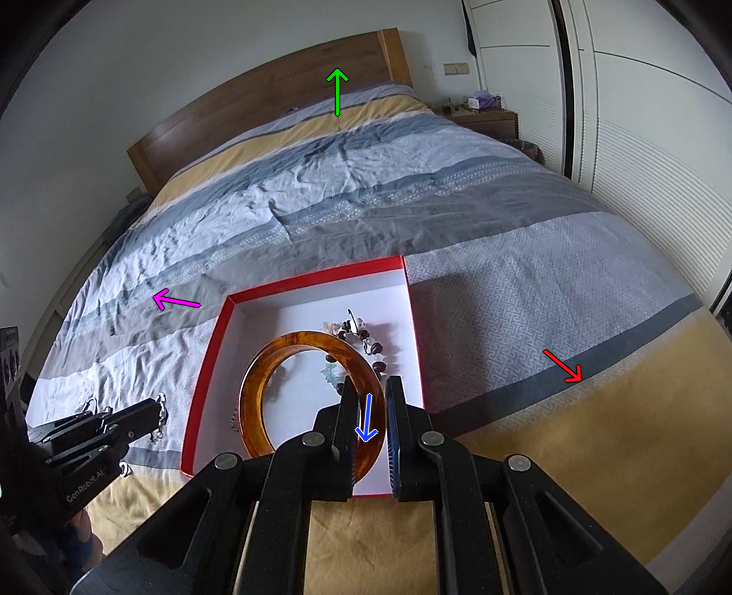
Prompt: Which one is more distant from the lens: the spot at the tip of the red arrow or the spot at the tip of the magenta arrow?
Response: the spot at the tip of the magenta arrow

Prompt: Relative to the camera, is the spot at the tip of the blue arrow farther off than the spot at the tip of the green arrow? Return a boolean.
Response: false

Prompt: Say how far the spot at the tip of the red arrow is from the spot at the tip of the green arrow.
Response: 174.6cm

